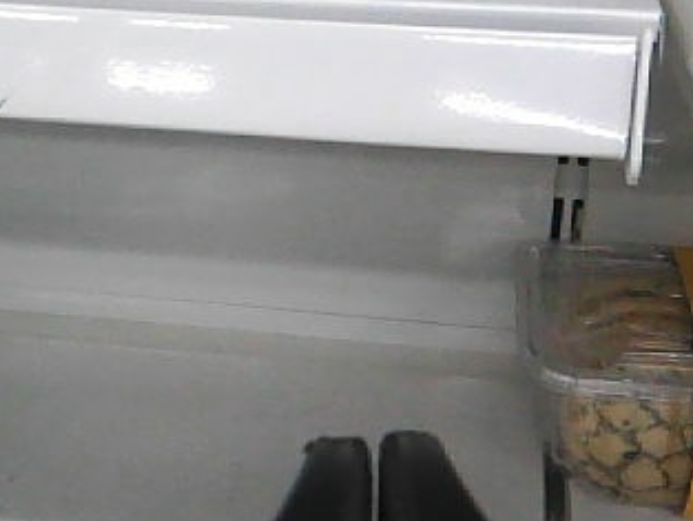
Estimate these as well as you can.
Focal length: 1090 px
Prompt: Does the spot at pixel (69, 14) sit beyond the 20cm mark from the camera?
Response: yes

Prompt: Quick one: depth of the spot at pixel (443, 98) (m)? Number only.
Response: 0.260

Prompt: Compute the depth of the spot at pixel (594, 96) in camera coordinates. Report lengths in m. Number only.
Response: 0.254

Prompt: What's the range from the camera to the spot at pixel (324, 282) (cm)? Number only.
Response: 69.5

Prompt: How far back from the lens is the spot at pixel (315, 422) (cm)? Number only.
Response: 63.2

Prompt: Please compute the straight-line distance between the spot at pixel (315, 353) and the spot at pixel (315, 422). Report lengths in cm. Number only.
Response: 7.4

